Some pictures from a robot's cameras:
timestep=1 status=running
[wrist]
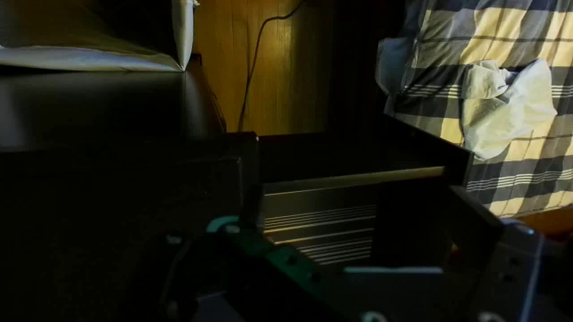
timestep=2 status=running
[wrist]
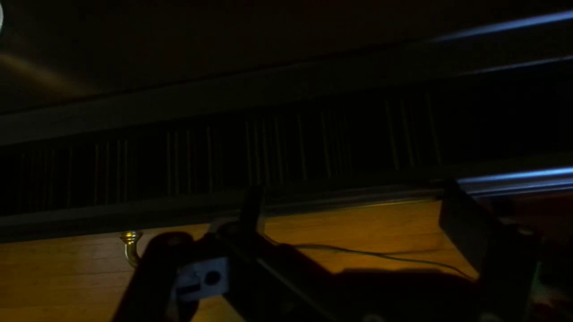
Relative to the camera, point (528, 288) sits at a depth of 0.082 metres.
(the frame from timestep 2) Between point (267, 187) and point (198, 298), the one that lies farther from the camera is point (267, 187).
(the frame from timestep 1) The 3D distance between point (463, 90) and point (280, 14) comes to 0.746 metres.
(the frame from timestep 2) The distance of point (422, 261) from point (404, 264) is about 0.063 metres.
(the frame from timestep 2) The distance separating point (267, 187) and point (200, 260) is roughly 0.064 metres.
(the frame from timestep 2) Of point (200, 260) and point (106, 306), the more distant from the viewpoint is point (106, 306).
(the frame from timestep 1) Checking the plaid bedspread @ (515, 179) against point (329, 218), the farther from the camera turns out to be the plaid bedspread @ (515, 179).
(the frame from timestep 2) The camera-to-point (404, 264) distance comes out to 1.171 metres.
